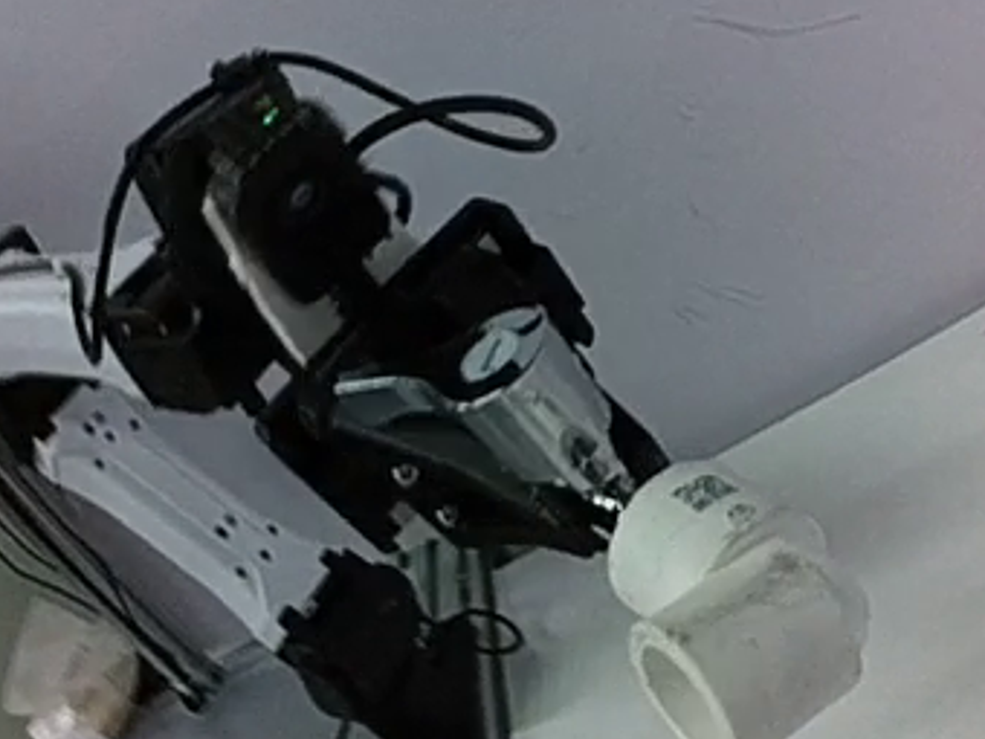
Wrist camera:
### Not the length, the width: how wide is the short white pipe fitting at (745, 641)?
Looks like 4.3 cm.

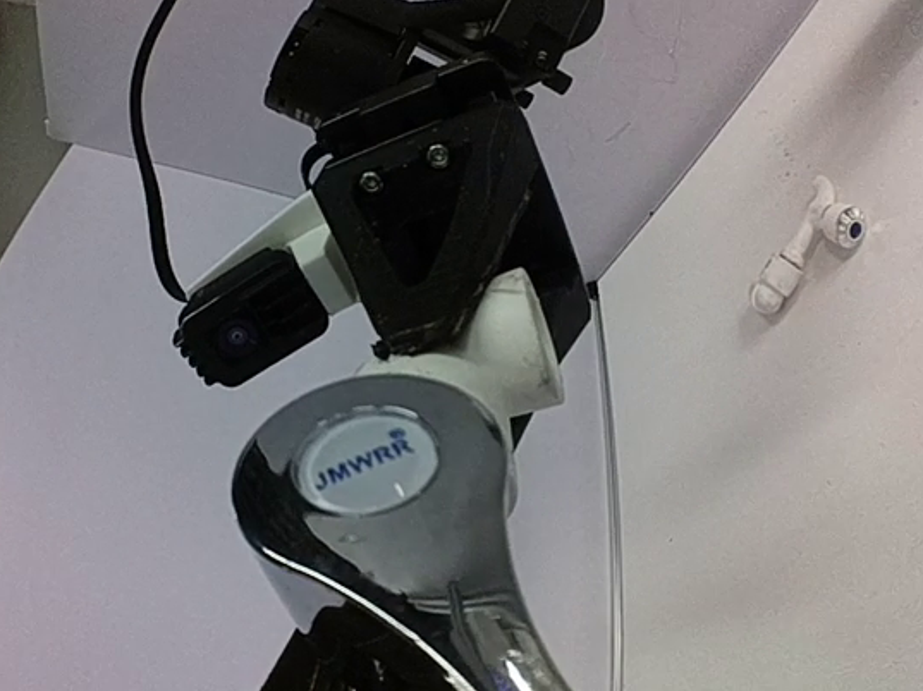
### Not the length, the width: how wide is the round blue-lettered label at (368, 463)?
Looks like 1.9 cm.

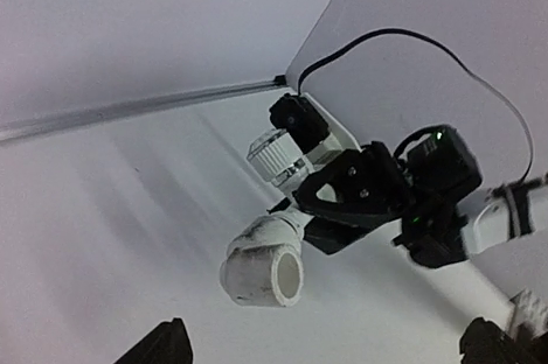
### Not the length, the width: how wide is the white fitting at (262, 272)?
Looks like 4.0 cm.

